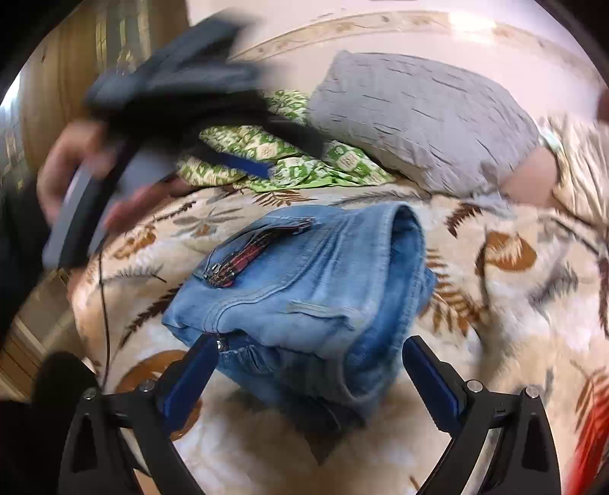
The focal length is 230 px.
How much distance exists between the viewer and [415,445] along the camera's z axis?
0.120 metres

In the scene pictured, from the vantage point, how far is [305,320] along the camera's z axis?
137 millimetres

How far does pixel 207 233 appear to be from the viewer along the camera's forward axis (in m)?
0.407

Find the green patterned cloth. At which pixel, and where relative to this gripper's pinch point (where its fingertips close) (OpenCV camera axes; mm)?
(282,160), offset (-65, -300, 397)

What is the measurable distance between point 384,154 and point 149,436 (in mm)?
536

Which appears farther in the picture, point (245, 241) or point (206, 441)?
point (245, 241)

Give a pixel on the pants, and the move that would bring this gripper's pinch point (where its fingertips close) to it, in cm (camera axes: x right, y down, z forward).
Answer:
[301, 293], offset (-0.6, -1.9, 3.2)

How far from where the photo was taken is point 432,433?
0.123 metres

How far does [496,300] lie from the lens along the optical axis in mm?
169

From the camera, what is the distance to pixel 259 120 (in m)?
0.093

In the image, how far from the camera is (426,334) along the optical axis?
0.642 ft

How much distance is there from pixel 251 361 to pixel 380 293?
106 millimetres

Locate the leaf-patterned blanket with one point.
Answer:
(514, 297)

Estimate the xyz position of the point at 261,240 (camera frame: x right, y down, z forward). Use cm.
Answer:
(-4.4, -2.6, 21.3)

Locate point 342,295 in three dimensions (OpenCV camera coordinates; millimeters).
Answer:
(22, 18, 151)

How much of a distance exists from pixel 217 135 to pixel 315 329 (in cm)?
73.2

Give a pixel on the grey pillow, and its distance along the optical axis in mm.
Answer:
(419, 114), 365 mm

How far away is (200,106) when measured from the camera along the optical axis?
80 millimetres

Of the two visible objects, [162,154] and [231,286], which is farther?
[231,286]

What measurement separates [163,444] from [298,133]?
0.134 meters

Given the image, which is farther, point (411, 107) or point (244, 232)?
point (411, 107)
